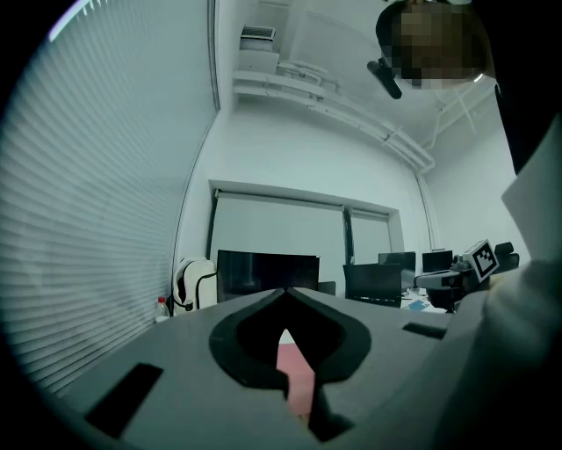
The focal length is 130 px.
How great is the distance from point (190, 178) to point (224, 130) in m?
0.811

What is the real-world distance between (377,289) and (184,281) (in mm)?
1051

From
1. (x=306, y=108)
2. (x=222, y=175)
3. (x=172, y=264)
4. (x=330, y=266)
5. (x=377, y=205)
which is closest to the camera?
(x=172, y=264)

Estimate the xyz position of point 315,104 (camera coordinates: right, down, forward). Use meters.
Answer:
(0.375, -1.377, 1.195)

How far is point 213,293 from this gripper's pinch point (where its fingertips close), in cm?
72.1

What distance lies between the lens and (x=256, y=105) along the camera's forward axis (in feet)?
4.604

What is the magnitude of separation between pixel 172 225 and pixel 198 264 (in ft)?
0.819

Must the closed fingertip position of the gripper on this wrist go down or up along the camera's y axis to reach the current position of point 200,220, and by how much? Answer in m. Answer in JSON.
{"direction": "up", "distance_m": 0.082}

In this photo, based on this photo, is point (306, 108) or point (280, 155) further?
point (306, 108)

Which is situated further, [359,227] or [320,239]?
[359,227]

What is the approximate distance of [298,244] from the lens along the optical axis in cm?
120.8

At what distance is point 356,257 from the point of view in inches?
53.59

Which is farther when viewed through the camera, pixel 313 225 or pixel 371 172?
pixel 371 172

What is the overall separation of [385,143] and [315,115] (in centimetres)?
115.2

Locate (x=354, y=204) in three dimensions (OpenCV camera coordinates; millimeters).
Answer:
(813, -223, 1400)

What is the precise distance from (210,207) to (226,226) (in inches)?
9.33

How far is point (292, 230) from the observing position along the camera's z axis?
1.227m

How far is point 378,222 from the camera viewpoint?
158.7cm

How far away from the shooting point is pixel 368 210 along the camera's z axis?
1.533 m

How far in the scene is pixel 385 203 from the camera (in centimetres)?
143.4

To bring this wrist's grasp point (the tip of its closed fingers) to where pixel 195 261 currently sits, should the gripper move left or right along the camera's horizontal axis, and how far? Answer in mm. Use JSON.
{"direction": "left", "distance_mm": 473}

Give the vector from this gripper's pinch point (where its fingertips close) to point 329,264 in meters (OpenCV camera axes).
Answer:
(0.450, 0.342, 1.122)

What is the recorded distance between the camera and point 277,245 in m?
1.163

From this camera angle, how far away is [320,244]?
125.8 cm

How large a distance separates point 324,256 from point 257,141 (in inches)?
52.46

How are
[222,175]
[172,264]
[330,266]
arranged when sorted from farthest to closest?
[330,266] → [222,175] → [172,264]

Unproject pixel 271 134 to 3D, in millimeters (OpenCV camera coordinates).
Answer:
(-123, -974, 1291)
